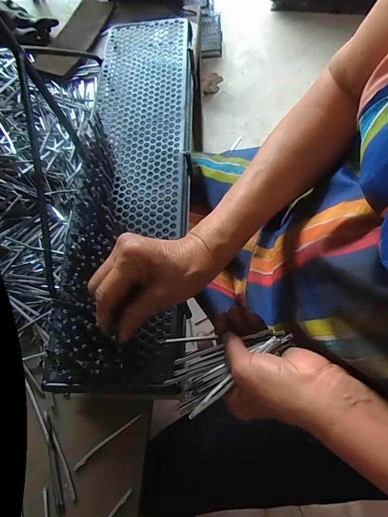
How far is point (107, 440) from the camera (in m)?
0.40
